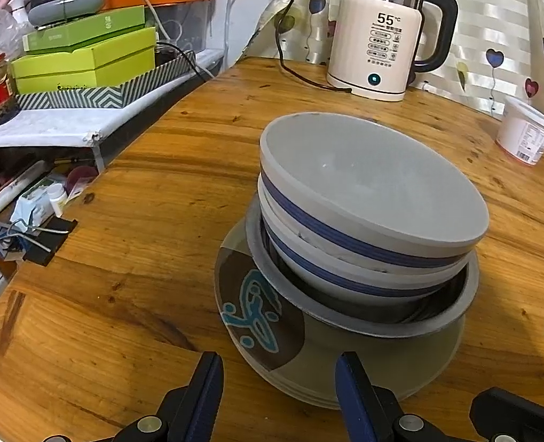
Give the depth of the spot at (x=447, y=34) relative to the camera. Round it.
Approx. 46 cm
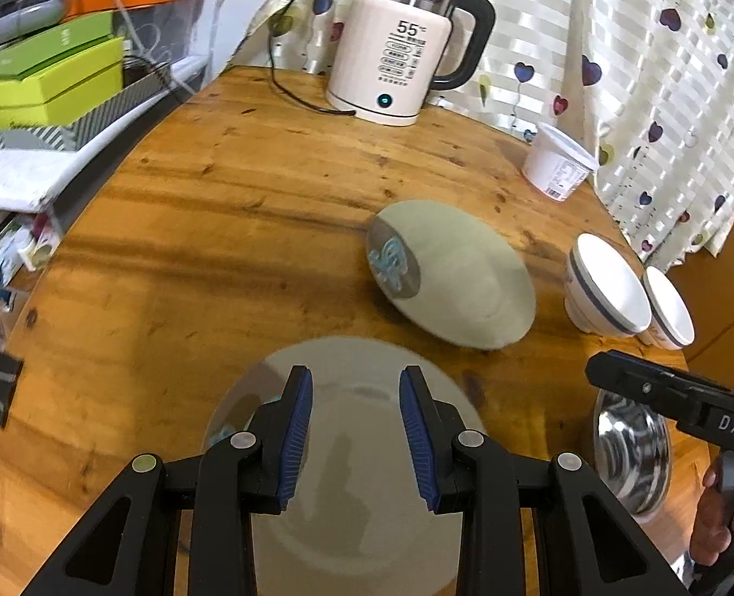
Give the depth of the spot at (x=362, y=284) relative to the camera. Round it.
Approx. 24 cm
